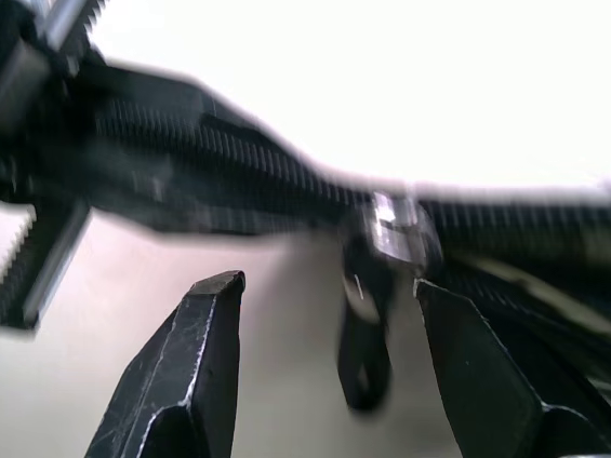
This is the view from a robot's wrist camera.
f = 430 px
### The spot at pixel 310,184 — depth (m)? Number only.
0.086

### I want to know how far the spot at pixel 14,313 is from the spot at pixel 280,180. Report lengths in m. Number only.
0.074

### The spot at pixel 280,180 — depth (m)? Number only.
0.092

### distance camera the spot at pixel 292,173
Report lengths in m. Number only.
0.092

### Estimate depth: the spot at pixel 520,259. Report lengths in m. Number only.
0.077

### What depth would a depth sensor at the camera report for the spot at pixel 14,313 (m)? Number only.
0.102

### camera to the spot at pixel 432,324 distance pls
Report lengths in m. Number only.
0.090

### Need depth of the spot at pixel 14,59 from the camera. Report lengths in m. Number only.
0.090

